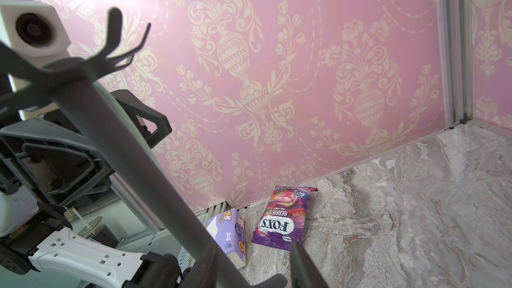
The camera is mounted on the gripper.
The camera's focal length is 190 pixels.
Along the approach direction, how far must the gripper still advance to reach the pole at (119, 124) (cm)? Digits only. 3.3
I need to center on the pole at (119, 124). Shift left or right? left
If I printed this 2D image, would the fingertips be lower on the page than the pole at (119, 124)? yes
